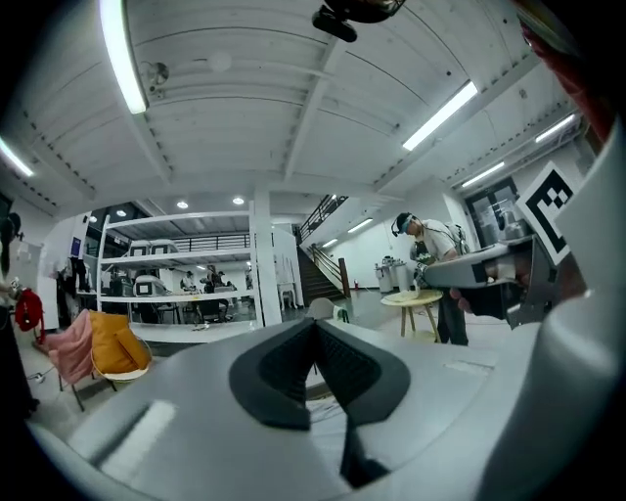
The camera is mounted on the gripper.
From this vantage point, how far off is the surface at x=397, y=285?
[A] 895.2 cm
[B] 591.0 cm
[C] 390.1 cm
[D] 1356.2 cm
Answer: C
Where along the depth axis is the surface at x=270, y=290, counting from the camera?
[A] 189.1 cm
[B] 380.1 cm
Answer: A
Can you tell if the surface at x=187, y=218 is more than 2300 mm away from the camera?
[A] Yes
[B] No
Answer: B
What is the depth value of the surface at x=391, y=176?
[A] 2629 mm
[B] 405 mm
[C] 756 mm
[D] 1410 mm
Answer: A
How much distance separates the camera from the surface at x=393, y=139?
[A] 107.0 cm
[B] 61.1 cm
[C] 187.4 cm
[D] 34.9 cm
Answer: C
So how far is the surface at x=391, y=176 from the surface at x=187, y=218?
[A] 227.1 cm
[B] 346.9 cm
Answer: B
